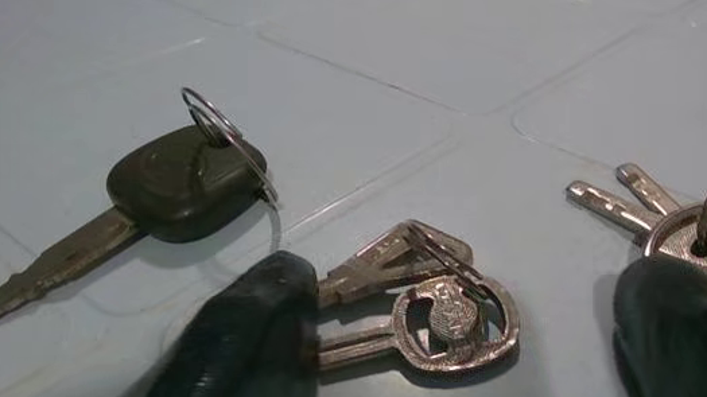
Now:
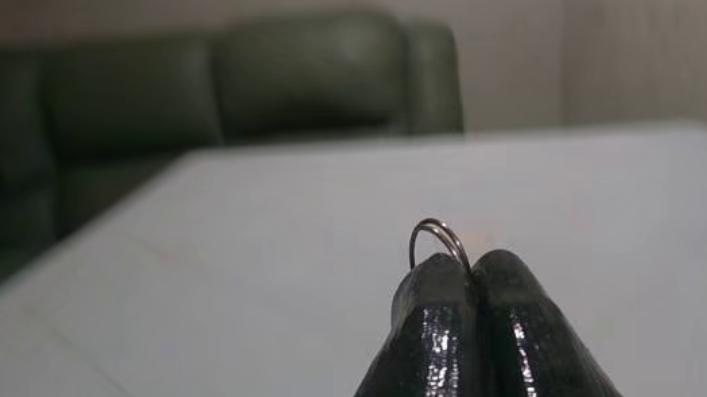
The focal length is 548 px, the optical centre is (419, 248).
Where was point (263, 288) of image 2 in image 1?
out of view
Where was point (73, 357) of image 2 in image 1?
out of view
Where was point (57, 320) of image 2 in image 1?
out of view
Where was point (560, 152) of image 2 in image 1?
out of view
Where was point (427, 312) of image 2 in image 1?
on the gripper
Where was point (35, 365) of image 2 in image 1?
out of view
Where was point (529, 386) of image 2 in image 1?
on the gripper
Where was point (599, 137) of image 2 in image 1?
out of view
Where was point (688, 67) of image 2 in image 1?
out of view
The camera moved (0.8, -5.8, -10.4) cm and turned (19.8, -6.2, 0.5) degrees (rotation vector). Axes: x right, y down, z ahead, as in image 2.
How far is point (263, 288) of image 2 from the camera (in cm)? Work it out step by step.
Match in image 1: out of view, so can't triangulate
Depth ≈ 40.4 cm
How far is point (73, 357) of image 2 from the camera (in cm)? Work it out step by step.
Match in image 1: out of view, so can't triangulate
Depth ≈ 33.8 cm
